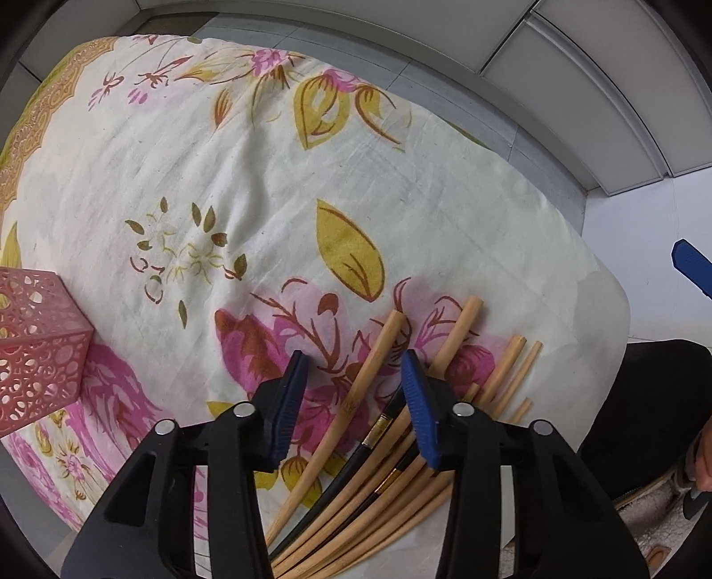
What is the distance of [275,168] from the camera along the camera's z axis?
0.122 meters

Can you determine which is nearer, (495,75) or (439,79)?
(495,75)

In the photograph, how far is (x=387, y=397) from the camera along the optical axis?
0.422 feet

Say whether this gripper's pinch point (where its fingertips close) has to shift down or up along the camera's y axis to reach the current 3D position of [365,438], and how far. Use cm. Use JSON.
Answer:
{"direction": "down", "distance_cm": 4.0}

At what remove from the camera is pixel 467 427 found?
2.74 inches

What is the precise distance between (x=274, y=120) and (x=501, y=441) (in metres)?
0.171

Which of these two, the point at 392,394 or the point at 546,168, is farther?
the point at 546,168

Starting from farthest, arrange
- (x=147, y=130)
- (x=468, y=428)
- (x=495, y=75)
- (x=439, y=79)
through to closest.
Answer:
(x=439, y=79) > (x=495, y=75) > (x=147, y=130) > (x=468, y=428)

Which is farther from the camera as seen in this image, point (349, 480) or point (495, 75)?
point (495, 75)

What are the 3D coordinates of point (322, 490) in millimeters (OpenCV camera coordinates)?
(-19, 112, 124)

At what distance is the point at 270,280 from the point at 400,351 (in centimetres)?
7.0

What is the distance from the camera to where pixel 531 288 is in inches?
5.28

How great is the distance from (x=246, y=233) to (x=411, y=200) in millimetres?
82

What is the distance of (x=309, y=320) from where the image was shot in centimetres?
12.5

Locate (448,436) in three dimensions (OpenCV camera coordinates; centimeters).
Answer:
(2.8, 4.3, 7.1)

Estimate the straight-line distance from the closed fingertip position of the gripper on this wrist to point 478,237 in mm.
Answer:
89

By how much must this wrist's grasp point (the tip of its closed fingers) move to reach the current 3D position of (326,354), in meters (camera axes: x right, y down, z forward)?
(-0.014, -0.005, -0.005)

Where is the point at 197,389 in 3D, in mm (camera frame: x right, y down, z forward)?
(-82, 51, 119)

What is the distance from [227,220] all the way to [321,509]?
0.167 m

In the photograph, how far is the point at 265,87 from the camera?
120mm

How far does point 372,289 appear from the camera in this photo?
127 millimetres

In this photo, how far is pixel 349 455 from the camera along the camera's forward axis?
4.99 inches

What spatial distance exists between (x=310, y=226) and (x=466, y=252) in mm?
78

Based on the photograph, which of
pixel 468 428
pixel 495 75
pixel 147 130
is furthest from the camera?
pixel 495 75

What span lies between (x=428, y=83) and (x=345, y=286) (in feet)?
1.940

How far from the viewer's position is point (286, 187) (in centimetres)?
12.3

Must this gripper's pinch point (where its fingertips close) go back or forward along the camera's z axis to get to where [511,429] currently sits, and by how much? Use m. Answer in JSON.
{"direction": "back", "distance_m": 0.060}
